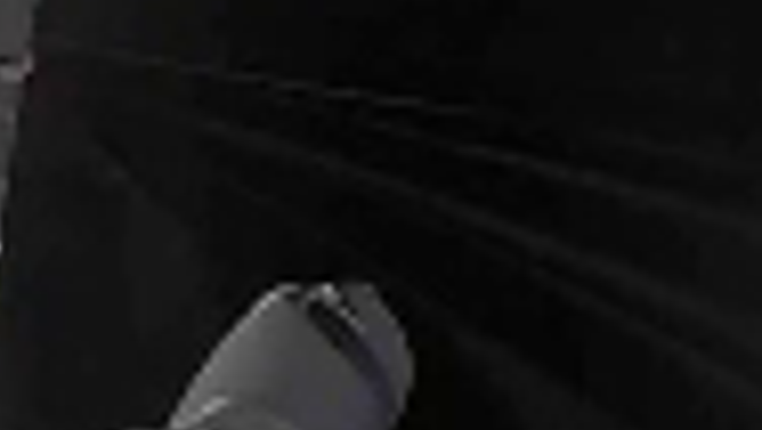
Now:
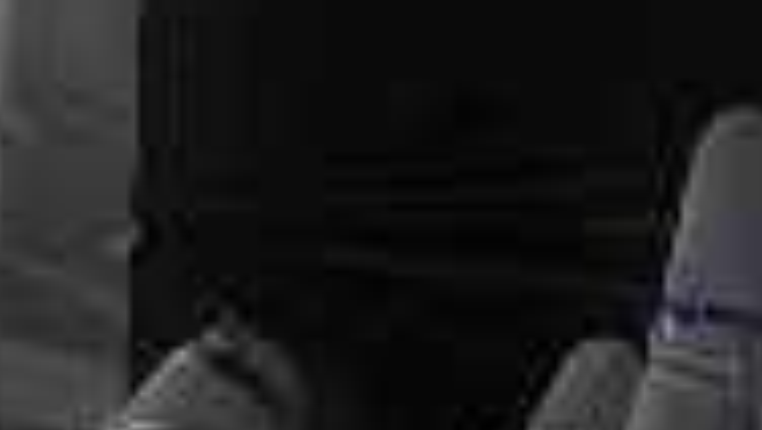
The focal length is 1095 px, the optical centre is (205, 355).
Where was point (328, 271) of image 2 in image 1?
[200, 134]
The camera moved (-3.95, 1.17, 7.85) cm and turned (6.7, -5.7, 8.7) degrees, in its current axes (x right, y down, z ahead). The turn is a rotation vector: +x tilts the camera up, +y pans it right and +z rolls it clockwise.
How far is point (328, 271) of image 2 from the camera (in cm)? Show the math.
Same point in image 1: (200, 134)
Lens distortion: too large to triangulate
Depth ≈ 133.2 cm
